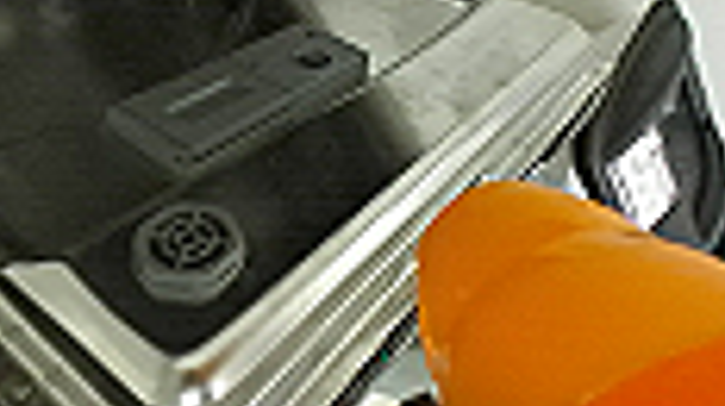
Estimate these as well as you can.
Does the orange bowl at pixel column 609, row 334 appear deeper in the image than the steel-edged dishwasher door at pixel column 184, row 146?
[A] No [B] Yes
A
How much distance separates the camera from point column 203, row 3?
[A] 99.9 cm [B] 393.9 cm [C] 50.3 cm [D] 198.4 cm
C
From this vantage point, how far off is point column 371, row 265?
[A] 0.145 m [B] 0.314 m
B
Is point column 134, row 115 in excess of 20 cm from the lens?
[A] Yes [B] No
A
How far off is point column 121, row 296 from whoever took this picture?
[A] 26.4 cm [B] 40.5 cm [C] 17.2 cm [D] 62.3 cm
A
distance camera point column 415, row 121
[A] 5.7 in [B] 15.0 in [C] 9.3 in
B
